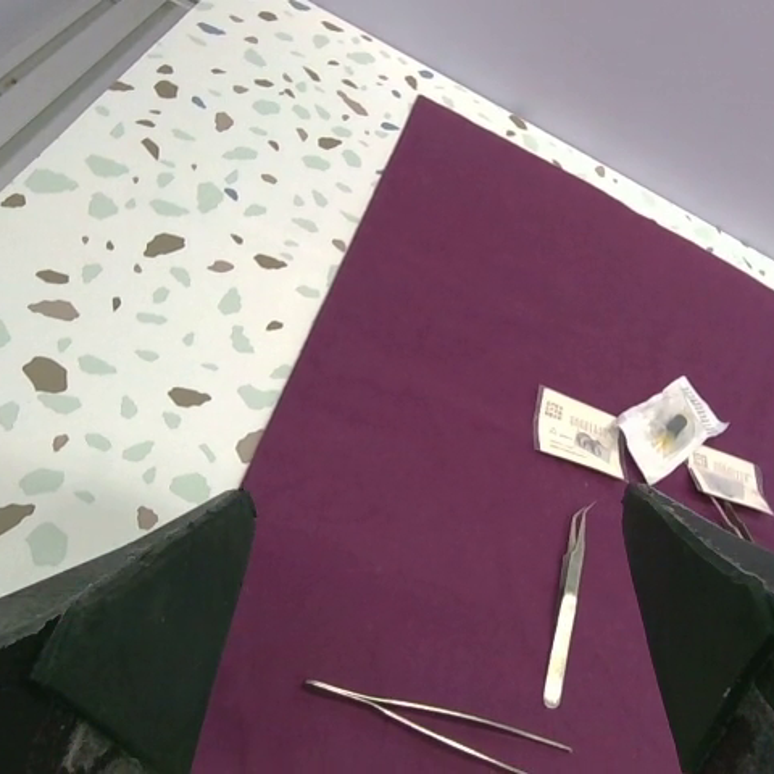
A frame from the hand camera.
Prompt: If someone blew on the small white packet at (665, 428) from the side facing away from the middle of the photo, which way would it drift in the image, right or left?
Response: left

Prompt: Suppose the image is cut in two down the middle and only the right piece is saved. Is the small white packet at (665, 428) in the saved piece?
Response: yes

